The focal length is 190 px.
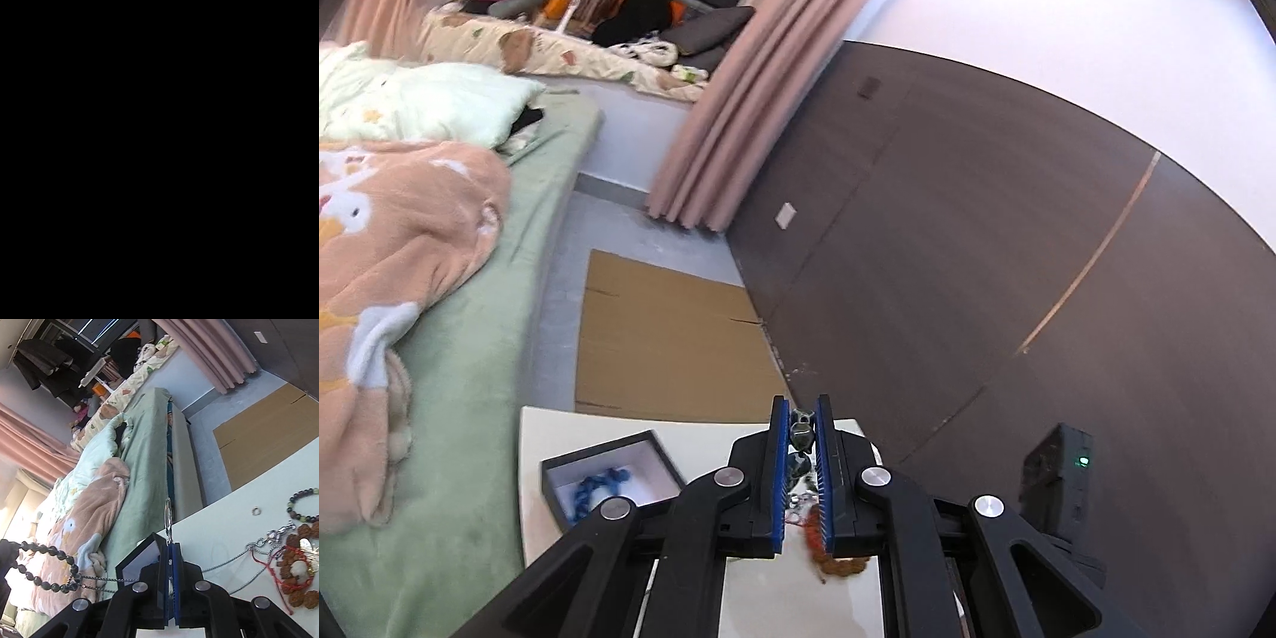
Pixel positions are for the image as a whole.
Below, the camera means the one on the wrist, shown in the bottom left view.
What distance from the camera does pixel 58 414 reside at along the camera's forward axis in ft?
7.259

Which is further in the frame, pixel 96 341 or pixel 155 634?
pixel 96 341

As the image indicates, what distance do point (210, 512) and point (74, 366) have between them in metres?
2.782

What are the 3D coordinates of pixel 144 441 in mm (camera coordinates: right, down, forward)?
(-62, -156, 811)

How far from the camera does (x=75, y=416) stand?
8.031 ft

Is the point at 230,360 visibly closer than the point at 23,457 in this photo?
Yes

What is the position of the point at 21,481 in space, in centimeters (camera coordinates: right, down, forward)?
(-185.7, -1.8, 211.0)

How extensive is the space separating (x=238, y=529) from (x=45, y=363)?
237.5 centimetres

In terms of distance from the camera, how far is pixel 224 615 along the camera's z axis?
0.053 m

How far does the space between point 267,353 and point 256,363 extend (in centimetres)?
36.2

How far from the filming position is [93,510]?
0.603 meters

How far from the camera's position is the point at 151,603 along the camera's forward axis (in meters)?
0.068

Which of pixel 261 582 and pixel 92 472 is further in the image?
pixel 92 472

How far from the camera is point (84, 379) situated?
161.0 cm

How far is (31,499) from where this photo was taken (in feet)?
7.012

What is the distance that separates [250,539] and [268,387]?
1352 mm

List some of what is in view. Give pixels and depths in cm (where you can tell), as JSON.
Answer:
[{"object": "green-sheeted bed", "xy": [145, 459], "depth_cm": 70.6}, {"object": "thin silver chain", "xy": [102, 580]}]

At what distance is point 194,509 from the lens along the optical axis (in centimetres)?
74.6
